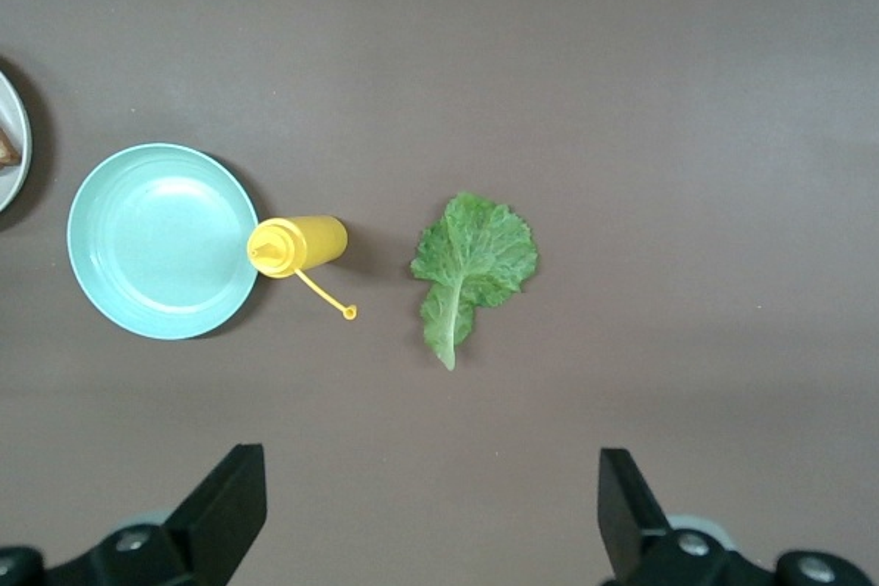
(1) Viewing this image upside down (turned, not mirrored), which side of the yellow squeeze bottle at (286, 245) is the green lettuce leaf on, right or left?
(a) right
(b) left
Solution: (b)
(2) Should the operator aim the camera further right or left to frame the yellow squeeze bottle at (286, 245) in the middle?
(a) right
(b) left
Solution: (b)
